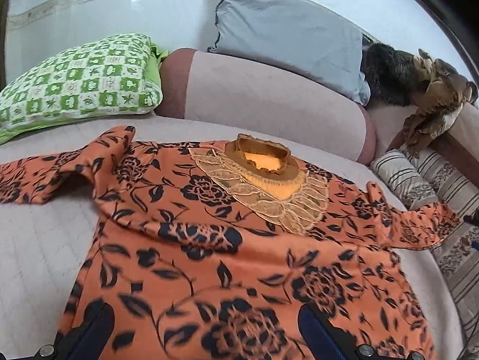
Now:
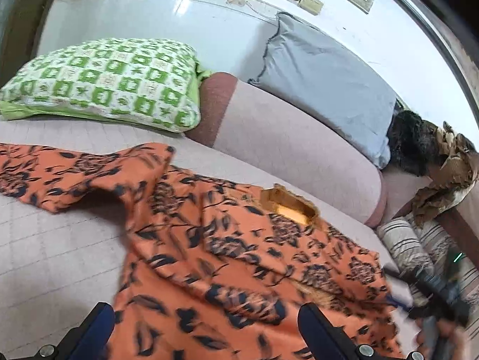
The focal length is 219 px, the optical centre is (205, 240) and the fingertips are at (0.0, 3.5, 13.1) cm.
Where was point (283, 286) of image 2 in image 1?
[248, 221]
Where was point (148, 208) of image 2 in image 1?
[112, 179]
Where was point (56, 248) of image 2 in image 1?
[45, 228]
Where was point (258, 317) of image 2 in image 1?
[212, 246]
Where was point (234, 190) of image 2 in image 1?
[198, 148]
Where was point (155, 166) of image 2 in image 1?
[112, 144]
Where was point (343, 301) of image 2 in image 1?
[323, 231]
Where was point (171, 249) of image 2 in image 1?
[131, 205]
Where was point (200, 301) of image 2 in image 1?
[159, 241]
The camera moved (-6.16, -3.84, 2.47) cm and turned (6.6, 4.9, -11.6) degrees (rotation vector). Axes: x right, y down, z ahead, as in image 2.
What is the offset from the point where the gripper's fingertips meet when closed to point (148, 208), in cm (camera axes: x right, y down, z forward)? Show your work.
In image 1: (112, 179)
Lens distortion: too large to triangulate
Depth ≈ 21.9 cm
Right of the camera ≈ -5.9 cm
Down from the camera ≈ -3.3 cm
From the fingertips = (right, down, depth) - fingertips = (-5.9, -3.3, 21.9) - (0.0, 3.5, 13.1) = (-5.9, -6.8, 8.8) cm
Between the fingers? no
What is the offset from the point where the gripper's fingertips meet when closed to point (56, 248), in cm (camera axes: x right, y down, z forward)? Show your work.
In image 1: (45, 228)
Lens distortion: too large to triangulate
Depth ≈ 16.2 cm
Right of the camera ≈ -13.3 cm
Down from the camera ≈ 0.7 cm
From the fingertips = (right, down, depth) - fingertips = (-13.3, 0.7, 16.2) - (0.0, 3.5, 13.1) = (-13.3, -2.8, 3.1) cm
Between the fingers? no
